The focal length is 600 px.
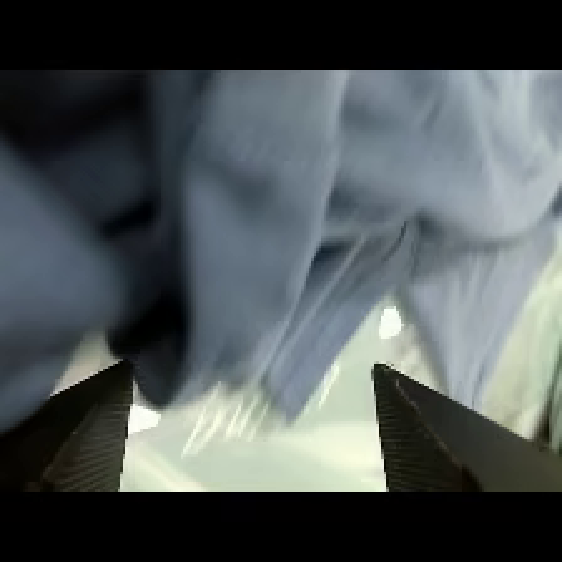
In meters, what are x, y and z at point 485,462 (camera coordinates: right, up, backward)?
(0.030, -0.023, -0.081)

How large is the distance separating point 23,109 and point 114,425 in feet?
0.276

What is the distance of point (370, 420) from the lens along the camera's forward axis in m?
0.334

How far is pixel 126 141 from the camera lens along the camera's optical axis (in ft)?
0.556

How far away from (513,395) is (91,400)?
0.515 m

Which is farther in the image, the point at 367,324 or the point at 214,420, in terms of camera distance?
the point at 367,324

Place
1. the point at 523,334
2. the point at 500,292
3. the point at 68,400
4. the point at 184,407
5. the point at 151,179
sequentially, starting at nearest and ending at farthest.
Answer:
the point at 68,400 → the point at 151,179 → the point at 184,407 → the point at 500,292 → the point at 523,334

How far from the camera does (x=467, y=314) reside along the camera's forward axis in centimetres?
39.0

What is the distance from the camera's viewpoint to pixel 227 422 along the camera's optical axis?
0.790 ft

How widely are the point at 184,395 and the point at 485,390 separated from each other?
0.326 meters

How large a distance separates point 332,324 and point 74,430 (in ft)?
0.649

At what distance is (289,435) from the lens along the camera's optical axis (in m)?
0.278

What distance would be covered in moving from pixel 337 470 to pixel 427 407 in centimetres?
23.5

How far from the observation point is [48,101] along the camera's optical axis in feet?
0.492

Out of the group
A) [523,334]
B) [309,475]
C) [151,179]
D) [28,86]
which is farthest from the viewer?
[523,334]

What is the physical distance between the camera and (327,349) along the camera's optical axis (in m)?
0.281

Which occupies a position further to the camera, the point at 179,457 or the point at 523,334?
the point at 523,334

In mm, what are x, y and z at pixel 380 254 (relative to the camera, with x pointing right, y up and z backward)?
(57, 17, -289)

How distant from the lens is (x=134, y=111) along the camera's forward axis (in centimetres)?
16.8

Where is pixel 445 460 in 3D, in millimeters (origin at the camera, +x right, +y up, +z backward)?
(26, -24, -86)

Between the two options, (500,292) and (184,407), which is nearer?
(184,407)

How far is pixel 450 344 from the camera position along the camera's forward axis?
0.387 metres

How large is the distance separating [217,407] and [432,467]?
150 millimetres
